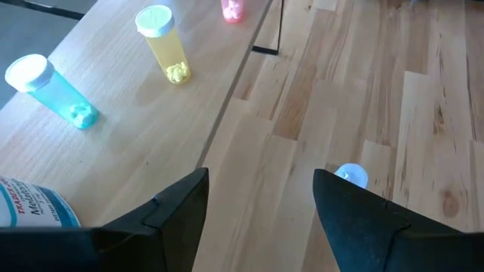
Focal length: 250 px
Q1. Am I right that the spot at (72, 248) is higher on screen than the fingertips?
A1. No

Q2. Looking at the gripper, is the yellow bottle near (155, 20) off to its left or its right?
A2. Left

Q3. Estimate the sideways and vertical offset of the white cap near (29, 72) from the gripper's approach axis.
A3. 14.9 centimeters left / 4.2 centimeters up

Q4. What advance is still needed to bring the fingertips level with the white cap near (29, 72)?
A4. About 6.5 centimeters

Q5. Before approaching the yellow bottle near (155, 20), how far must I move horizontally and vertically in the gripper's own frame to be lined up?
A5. 7.2 centimeters left / 7.5 centimeters up

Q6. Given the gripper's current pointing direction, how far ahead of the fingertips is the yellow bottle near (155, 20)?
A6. About 9.2 centimeters

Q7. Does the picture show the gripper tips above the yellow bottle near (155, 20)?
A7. No

